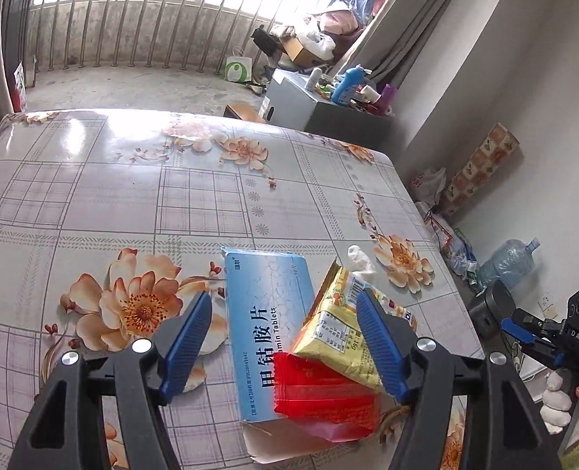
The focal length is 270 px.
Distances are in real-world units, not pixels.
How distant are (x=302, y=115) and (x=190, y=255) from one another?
0.932 m

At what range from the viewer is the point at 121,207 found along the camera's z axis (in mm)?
225

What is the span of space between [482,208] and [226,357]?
1.854m

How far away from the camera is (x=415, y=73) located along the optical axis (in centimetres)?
116.3

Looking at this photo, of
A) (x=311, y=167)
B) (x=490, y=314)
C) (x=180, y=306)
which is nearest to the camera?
(x=180, y=306)

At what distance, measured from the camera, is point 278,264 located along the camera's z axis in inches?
8.60

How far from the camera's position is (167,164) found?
11.30 inches

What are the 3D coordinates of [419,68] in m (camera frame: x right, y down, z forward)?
(0.729, -0.917, 1.130)

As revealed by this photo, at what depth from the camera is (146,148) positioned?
290mm

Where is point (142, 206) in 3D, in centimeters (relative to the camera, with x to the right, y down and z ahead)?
(-14.8, -2.8, 23.7)

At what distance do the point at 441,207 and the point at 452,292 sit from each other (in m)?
1.434

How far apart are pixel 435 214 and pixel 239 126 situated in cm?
142.1

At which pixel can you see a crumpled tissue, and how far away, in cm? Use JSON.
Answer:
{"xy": [360, 259], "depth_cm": 27.8}

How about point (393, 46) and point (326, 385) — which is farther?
point (393, 46)

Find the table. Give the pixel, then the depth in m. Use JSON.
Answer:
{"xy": [111, 194], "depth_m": 0.228}

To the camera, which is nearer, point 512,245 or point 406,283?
point 406,283

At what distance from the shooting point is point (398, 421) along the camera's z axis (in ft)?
0.619

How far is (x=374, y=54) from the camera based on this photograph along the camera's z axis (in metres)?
1.165

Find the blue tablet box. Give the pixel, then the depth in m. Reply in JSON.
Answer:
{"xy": [264, 320], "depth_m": 0.180}

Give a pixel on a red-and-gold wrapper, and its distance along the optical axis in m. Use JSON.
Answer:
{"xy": [327, 400], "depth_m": 0.145}

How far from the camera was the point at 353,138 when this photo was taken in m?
1.201
